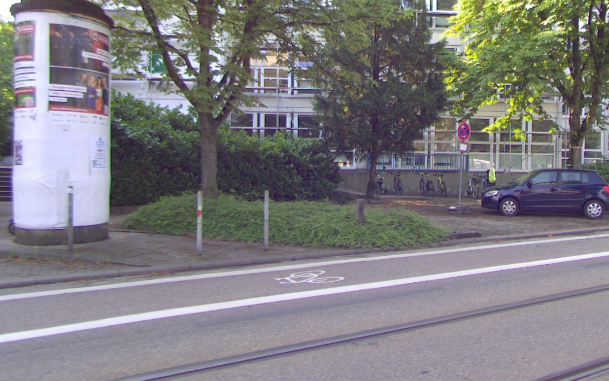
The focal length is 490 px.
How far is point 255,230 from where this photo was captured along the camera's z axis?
869cm

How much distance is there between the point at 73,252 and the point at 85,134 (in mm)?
2181

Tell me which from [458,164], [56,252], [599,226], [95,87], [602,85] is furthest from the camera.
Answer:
[458,164]

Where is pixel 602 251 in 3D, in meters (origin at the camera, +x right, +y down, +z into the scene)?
(5.22, 1.02, 8.16)

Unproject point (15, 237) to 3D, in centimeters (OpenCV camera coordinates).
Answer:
(-515, 80, 919)

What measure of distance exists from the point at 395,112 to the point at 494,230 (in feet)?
25.9

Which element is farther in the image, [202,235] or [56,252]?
[202,235]

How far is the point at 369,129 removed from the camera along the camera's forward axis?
1719 centimetres

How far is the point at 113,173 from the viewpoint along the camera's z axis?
914cm

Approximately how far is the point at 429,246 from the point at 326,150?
903 cm

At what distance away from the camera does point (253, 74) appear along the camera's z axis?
37.7 feet

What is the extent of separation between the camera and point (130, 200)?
9259 mm

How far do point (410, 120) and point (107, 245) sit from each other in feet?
38.3

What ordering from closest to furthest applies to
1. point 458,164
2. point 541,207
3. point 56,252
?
point 56,252, point 541,207, point 458,164

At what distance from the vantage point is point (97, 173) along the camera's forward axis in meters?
9.15

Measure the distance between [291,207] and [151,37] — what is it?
4261mm

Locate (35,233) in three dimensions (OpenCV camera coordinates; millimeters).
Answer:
(-5019, 761, 9591)

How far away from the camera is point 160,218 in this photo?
1192cm

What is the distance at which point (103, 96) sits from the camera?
9.08 meters

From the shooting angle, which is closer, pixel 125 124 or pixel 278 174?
pixel 125 124

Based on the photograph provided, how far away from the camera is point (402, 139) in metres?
20.8

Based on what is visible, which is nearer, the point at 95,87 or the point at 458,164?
the point at 95,87

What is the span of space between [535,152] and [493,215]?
15.0 m
